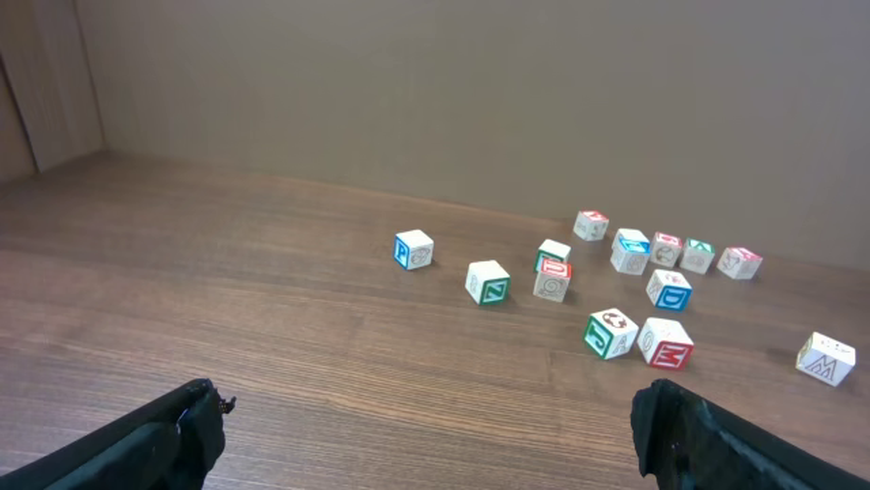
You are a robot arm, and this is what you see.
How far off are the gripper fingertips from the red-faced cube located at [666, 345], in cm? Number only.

34.3

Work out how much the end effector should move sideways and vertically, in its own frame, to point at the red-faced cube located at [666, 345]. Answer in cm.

right by 19.6 and down by 16.7

